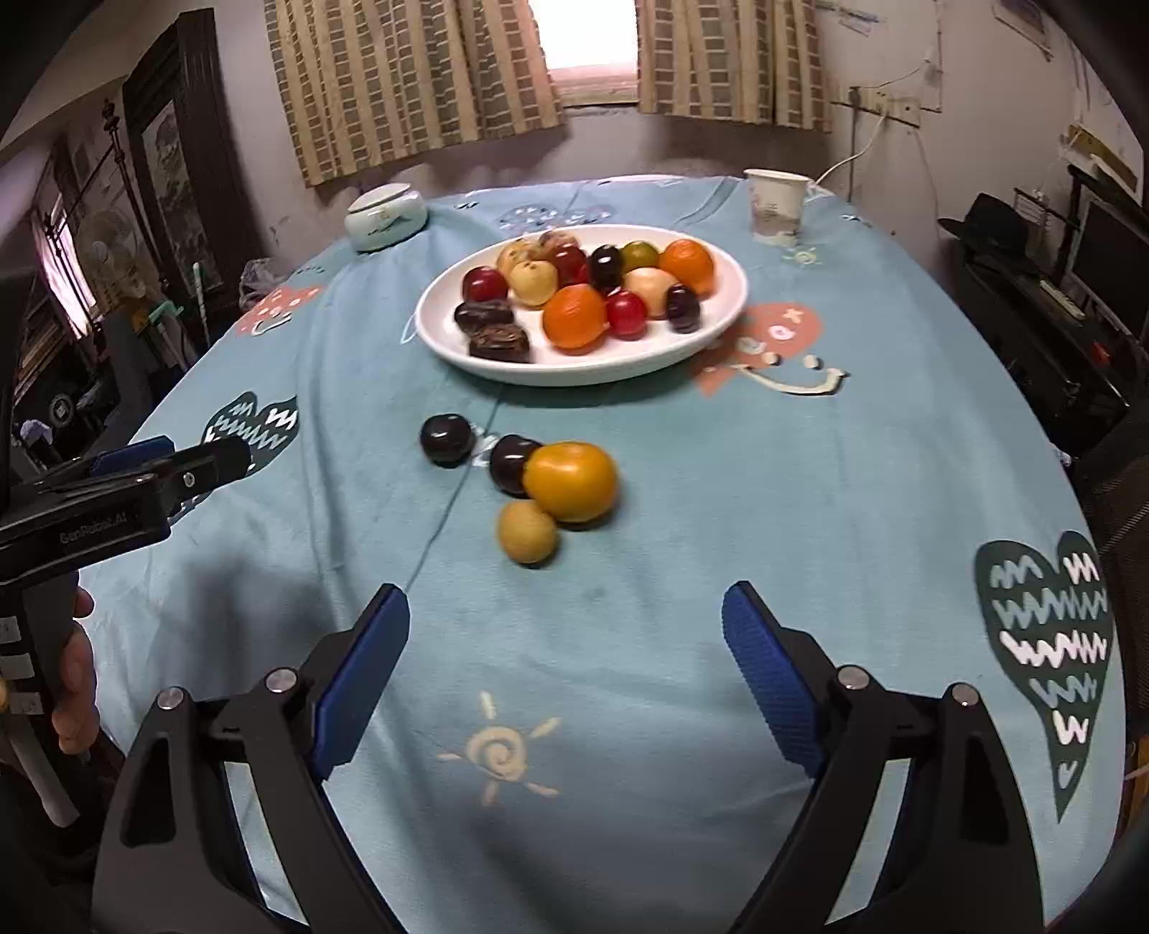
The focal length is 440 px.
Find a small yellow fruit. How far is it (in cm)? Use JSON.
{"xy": [526, 532], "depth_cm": 18.4}
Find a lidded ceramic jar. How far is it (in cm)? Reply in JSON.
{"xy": [384, 215], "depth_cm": 54.1}
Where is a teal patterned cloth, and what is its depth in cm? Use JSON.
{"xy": [826, 503], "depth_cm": 19.0}
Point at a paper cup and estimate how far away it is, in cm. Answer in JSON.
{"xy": [774, 202], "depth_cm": 36.7}
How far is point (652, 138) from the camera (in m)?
0.904
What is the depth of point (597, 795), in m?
0.125
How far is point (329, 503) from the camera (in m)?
0.236
